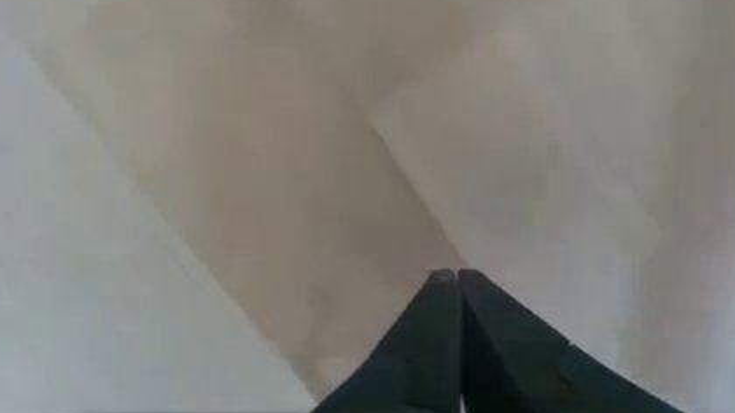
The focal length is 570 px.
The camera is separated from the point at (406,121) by 119 mm.
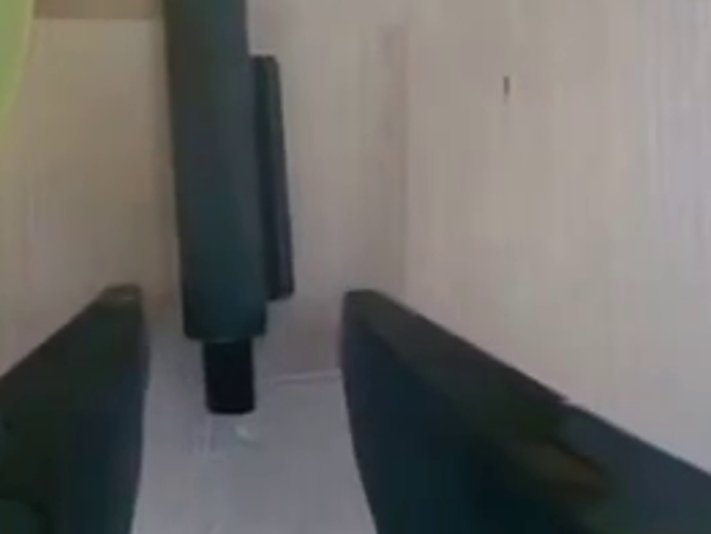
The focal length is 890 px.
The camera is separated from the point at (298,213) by 106 mm.
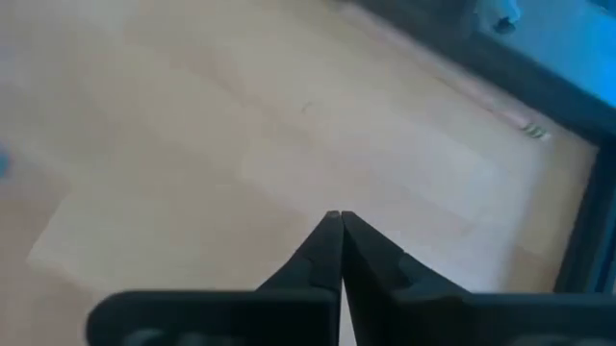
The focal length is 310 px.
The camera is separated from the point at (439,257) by 219 mm.
